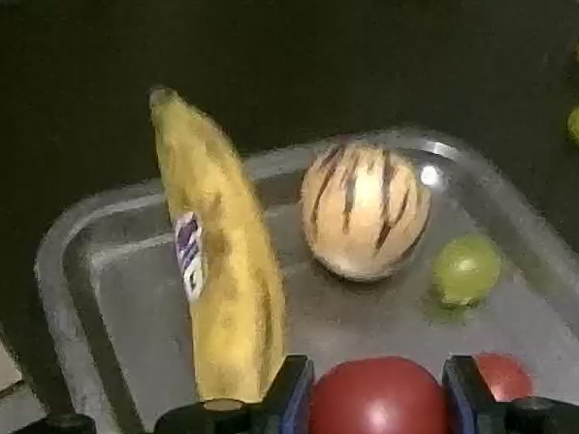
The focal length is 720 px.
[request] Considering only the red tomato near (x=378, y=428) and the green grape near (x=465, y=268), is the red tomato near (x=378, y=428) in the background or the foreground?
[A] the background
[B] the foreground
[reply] [B]
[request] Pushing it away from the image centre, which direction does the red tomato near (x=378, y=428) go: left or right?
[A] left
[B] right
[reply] [B]
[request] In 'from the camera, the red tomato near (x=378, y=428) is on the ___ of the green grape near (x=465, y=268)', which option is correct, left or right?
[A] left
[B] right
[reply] [A]
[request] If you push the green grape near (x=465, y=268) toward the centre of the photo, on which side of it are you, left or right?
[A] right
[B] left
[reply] [A]
